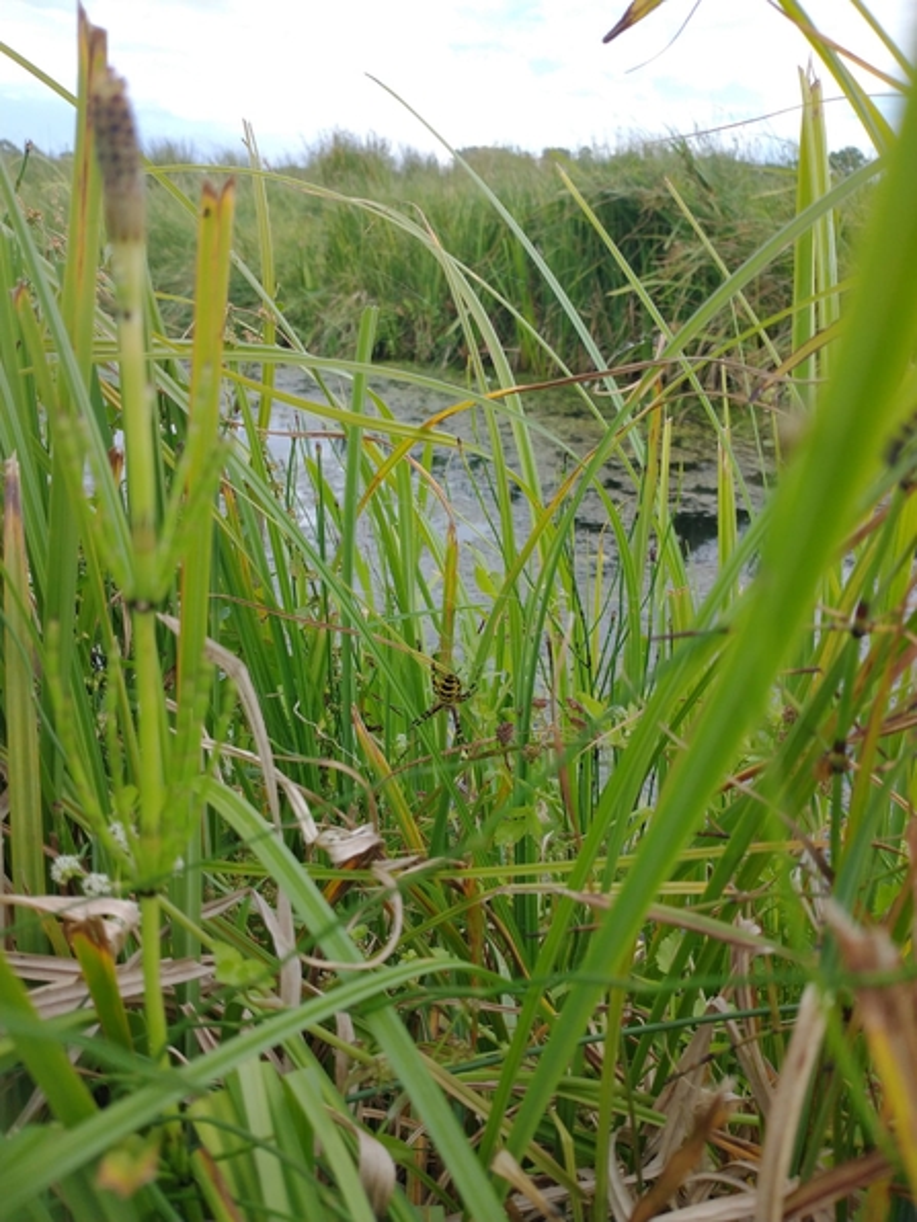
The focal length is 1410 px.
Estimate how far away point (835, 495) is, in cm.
30.6
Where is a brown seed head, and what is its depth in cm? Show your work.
Pixel: (117, 158)
Endpoints: (107, 68), (130, 240)
Size in pixels = √((130 − 107)² + (240 − 68)²) = 174 px
Physical size ≈ 4.0 cm
Depth = focal length × physical size / size in pixels = 1410 × 4.0 / 174 = 32.4 cm
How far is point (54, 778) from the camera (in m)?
0.406
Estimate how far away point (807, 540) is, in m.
0.309
